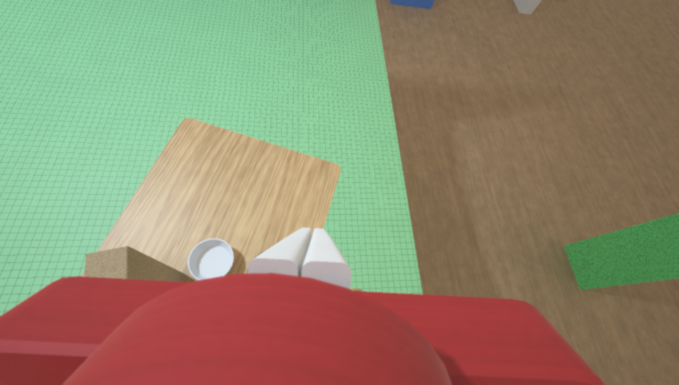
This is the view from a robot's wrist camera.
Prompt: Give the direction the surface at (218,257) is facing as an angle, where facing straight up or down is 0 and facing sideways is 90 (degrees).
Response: 0

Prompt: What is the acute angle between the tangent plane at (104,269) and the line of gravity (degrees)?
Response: 90

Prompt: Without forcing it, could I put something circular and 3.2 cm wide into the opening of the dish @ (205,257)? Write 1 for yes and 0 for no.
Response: 1

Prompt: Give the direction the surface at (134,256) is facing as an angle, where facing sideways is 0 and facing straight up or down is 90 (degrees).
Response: 0

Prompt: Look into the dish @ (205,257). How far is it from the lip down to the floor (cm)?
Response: 1.8

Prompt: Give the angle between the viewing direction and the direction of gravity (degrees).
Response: 26

